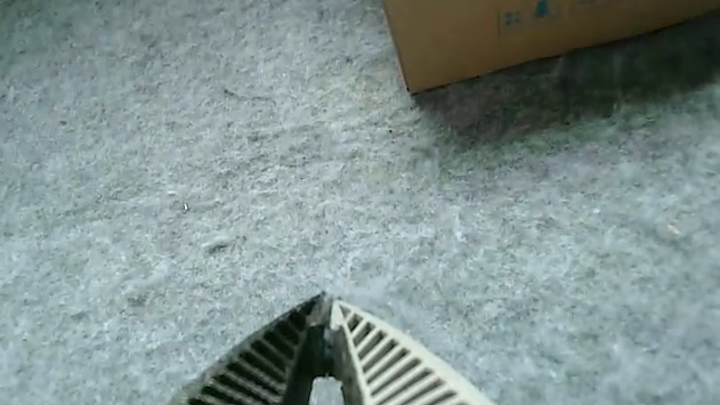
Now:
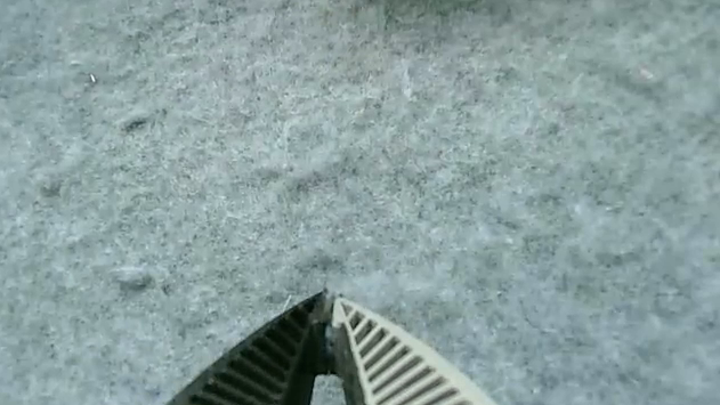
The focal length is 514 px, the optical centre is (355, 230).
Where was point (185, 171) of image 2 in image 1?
[257, 291]
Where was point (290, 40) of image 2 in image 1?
[356, 184]
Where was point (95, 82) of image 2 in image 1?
[187, 210]
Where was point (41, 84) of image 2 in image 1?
[141, 209]
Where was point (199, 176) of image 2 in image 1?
[269, 296]
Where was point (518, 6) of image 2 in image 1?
[555, 166]
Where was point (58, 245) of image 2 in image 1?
[138, 351]
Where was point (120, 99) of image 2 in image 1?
[206, 225]
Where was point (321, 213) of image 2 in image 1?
hidden
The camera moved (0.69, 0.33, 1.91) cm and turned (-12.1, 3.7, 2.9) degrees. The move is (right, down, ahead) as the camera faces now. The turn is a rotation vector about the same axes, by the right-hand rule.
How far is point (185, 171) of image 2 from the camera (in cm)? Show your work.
In image 1: (257, 291)
Lens distortion: small
With the camera's turn undone = (257, 291) rotated by (12.1, -3.7, -2.9) degrees = (223, 188)
Shift in x = 223 - 185 = 38 px
Pixels from centre = 223 - 355 = -132 px
Depth = (focal length * move right - pixels from centre * move ahead) / shift = (514 * 0.69 - (-132) * 1.91) / 38 = (354.66 - (-252.12)) / 38 = 606.78 / 38 = 16.0 cm
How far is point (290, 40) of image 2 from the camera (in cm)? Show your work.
In image 1: (356, 184)
Lens distortion: small
With the camera's turn undone = (356, 184) rotated by (12.1, -3.7, -2.9) degrees = (317, 71)
Shift in y = 71 - 40 = 31 px
Pixels from centre = 71 - 230 = -159 px
Depth = (focal length * move down - pixels from centre * move ahead) / shift = (514 * 0.33 - (-159) * 1.91) / 31 = (169.62 - (-303.69)) / 31 = 473.31 / 31 = 15.3 cm
